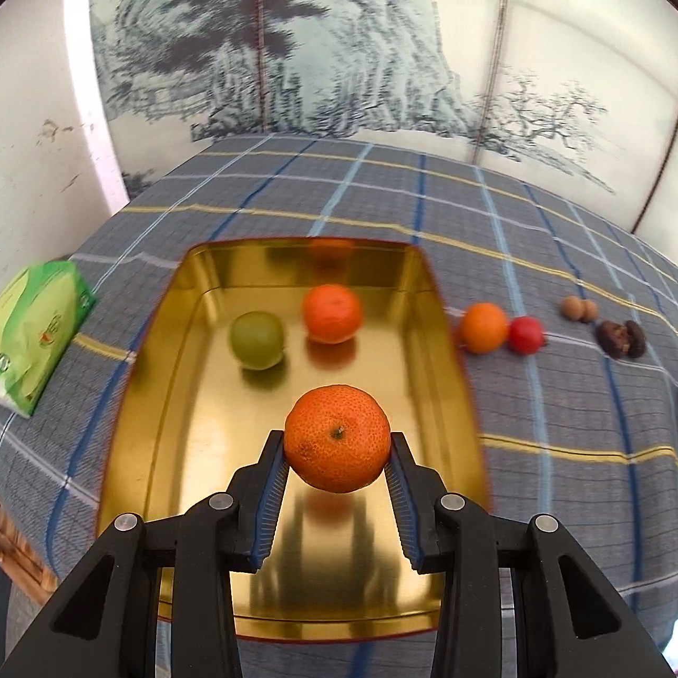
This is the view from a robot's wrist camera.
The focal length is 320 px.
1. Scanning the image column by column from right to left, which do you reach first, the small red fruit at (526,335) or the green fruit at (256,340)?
The small red fruit
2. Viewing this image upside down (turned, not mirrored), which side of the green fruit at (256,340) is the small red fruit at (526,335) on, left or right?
Left
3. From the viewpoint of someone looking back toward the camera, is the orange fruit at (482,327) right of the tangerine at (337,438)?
No
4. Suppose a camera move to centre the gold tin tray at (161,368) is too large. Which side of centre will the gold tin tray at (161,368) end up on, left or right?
Right
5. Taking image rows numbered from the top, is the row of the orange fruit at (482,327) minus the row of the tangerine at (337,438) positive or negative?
Negative
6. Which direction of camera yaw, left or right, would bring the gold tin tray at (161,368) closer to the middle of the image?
Left
